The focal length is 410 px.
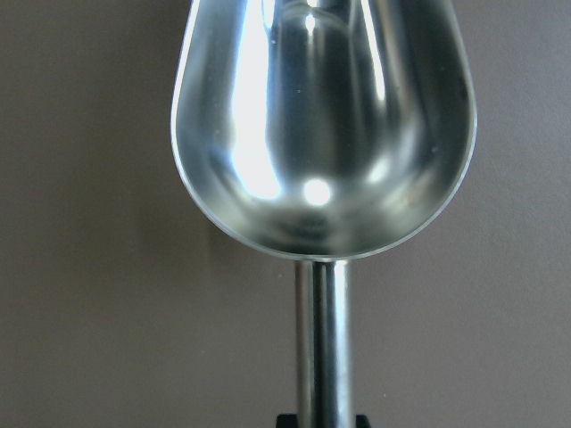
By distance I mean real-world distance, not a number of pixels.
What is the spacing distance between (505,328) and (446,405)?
48 millimetres

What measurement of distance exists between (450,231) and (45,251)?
19.6 centimetres

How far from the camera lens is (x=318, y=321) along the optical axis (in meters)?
0.104

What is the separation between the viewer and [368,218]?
13.7 centimetres

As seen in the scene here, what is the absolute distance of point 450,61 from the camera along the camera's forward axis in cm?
15.7

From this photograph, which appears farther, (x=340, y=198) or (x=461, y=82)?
(x=461, y=82)

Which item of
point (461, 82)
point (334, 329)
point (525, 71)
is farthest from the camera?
point (525, 71)

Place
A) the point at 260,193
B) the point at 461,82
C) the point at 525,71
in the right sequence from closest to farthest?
the point at 260,193 → the point at 461,82 → the point at 525,71

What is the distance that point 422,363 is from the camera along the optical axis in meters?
0.202

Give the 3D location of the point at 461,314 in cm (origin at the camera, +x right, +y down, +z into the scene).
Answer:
(8.5, 4.9, 20.0)

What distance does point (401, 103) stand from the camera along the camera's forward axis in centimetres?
14.3

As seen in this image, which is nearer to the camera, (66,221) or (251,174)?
(251,174)

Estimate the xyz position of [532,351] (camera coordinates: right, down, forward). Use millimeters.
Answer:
(120, 68, 201)

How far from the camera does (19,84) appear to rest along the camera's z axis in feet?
0.640

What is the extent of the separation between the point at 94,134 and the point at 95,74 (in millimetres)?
28

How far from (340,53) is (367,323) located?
0.125 m

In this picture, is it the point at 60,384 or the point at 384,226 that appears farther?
the point at 60,384

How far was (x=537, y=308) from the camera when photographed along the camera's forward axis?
0.654 ft

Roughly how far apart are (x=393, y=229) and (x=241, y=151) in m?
0.057

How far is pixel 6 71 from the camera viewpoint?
195mm

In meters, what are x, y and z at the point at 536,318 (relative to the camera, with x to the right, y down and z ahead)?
(0.121, 0.052, 0.200)

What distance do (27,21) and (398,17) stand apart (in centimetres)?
16.9

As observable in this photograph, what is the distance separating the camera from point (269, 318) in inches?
7.92
